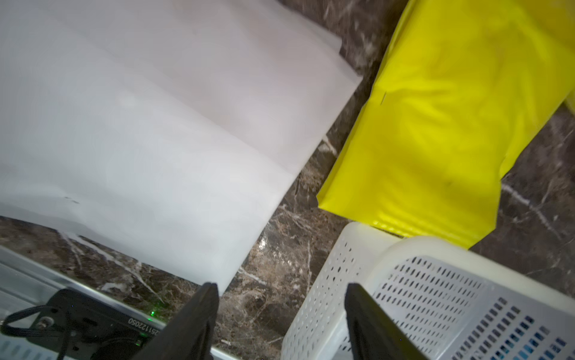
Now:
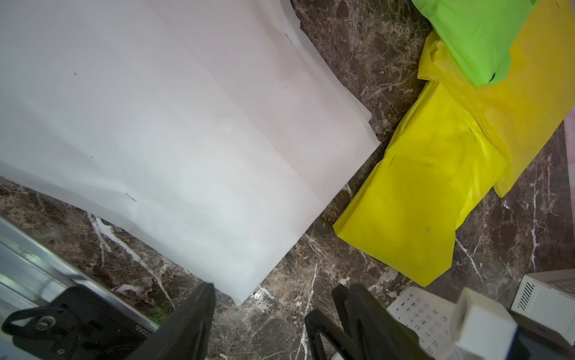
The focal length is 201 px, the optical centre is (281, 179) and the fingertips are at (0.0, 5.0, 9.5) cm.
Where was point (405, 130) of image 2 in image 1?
[395, 49]
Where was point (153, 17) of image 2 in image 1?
out of view
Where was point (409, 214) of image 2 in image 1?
[419, 166]
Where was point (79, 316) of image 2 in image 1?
[70, 314]
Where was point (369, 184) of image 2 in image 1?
[352, 137]
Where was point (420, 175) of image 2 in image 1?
[428, 109]
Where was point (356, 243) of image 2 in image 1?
[348, 214]
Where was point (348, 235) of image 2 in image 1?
[335, 205]
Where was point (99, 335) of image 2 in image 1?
[96, 330]
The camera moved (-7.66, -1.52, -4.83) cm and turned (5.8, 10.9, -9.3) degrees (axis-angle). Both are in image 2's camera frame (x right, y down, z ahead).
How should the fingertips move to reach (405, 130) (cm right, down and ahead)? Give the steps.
In image 1: (395, 49)
Lens distortion: small
Without the rotation = (395, 49) rotated by (-5.8, -10.9, 9.3) degrees = (360, 100)
Disparity in x = 360 - 405 = -45 px
Pixels from centre = 360 - 281 = 79 px
Depth = (focal length * move right - pixels from centre * move ahead) / disparity = (201 * (-7.66) - 79 * (-4.83)) / (-45) = (-1539.66 - (-381.57)) / (-45) = -1158.09 / (-45) = 25.7 cm
Right of the camera: about 15.7 cm
Down from the camera: about -5.9 cm
From the fingertips = (right, down, depth) - fingertips = (15.7, -5.9, 25.7) - (0.0, 5.0, 9.5) = (15.7, -10.9, 16.2) cm
Between the fingers? no
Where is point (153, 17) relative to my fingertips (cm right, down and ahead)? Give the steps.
In image 1: out of view, so can't triangulate
Depth: about 17.9 cm
Right of the camera: about -11.4 cm
Down from the camera: about -13.5 cm
From the fingertips = (right, down, depth) - fingertips = (-11.4, -13.5, 17.9) - (0.0, 5.0, 9.5) = (-11.4, -18.5, 8.4) cm
Between the fingers? no
